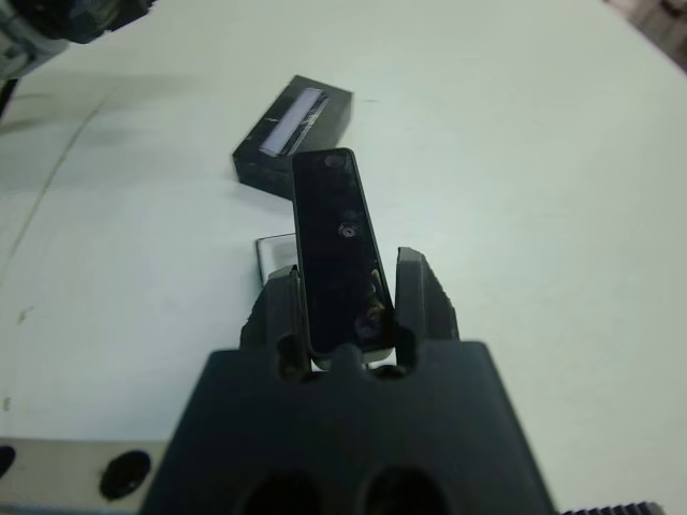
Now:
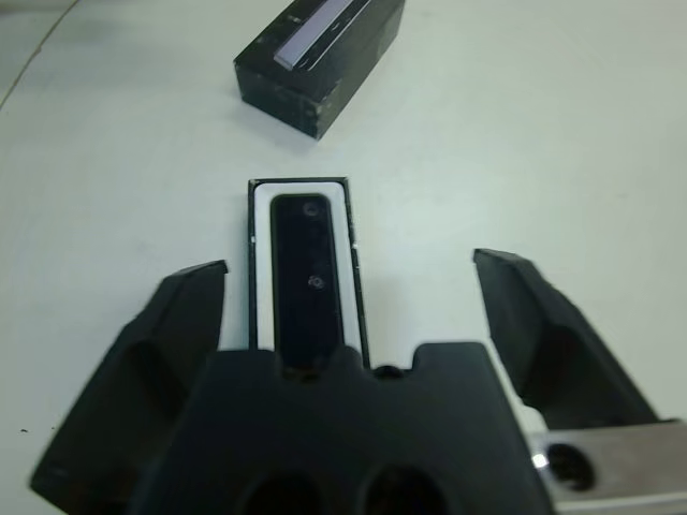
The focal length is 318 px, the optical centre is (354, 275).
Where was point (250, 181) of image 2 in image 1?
[255, 241]
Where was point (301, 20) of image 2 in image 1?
[277, 120]
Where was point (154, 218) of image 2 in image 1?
[179, 278]
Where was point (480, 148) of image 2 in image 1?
[427, 195]
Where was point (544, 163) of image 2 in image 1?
[478, 200]
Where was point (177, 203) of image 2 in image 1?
[197, 265]
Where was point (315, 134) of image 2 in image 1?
hidden
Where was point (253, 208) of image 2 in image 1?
[260, 258]
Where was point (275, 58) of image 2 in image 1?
[262, 150]
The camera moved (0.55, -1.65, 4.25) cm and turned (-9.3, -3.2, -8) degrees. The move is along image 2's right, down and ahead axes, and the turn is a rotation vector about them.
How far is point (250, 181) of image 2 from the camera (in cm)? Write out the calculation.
In image 1: (255, 241)
Lens distortion: small
Corrected for the turn = (255, 241) rotated by (9.3, 3.2, 8) degrees = (281, 176)
Shift in x = 281 - 250 = 31 px
Pixels from centre = 281 - 354 = -73 px
Depth = (focal length × move right - pixels from centre × move ahead) / shift = (318 × 0.55 - (-73) × 4.25) / 31 = (174.9 - (-310.25)) / 31 = 485.15 / 31 = 15.6 cm
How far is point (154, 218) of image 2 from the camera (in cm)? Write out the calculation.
In image 1: (179, 278)
Lens distortion: small
Corrected for the turn = (179, 278) rotated by (9.3, 3.2, 8) degrees = (203, 204)
Shift in x = 203 - 154 = 49 px
Pixels from centre = 203 - 354 = -151 px
Depth = (focal length × move right - pixels from centre × move ahead) / shift = (318 × 0.55 - (-151) × 4.25) / 49 = (174.9 - (-641.75)) / 49 = 816.65 / 49 = 16.7 cm
